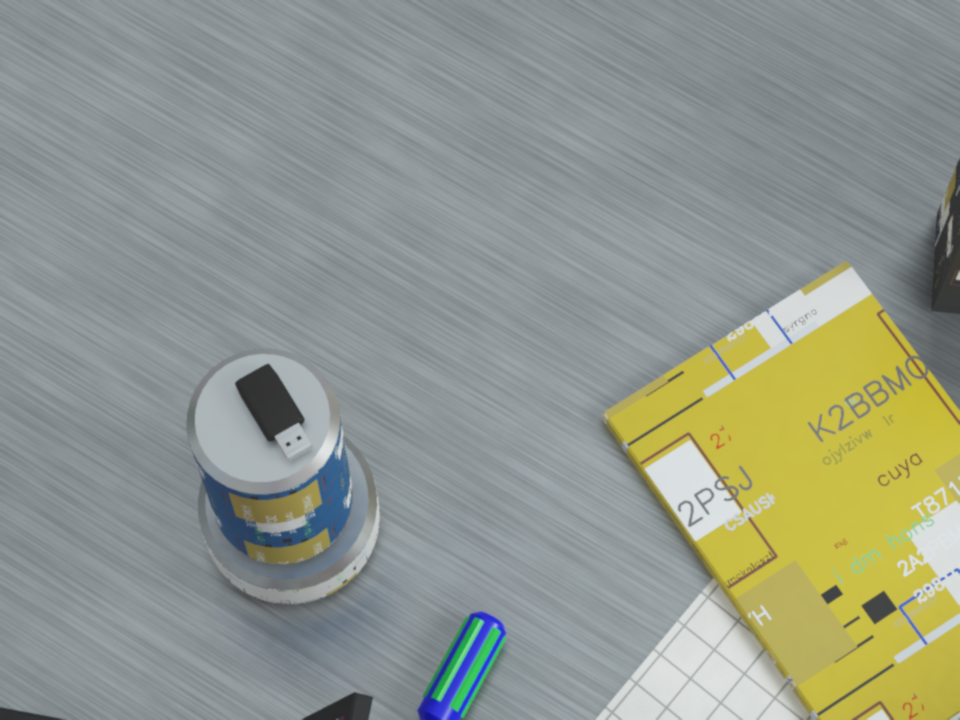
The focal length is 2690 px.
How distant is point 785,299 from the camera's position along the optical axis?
1327mm

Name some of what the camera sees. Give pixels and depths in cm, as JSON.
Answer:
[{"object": "USB stick", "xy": [274, 410], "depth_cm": 114.7}]

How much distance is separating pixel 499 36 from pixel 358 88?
0.078m

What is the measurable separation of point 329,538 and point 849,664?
0.252 m

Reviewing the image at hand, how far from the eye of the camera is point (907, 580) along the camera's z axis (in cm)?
127.9

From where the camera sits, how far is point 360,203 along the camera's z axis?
1357 mm

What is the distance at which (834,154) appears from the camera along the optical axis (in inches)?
53.73

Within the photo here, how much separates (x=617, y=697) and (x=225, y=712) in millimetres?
185

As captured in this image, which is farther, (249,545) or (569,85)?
(569,85)

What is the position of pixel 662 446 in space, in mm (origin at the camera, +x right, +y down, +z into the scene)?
(88, 42, 1302)

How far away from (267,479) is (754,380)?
0.932ft

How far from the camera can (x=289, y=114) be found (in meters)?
1.373

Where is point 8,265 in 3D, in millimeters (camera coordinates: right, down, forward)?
(-236, -47, 1346)

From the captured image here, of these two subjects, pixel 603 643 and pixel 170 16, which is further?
pixel 170 16

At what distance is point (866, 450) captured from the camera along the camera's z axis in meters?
1.301

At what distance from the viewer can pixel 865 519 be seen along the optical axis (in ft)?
4.231

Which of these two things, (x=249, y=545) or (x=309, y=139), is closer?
(x=249, y=545)

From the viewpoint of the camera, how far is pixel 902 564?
4.206 feet
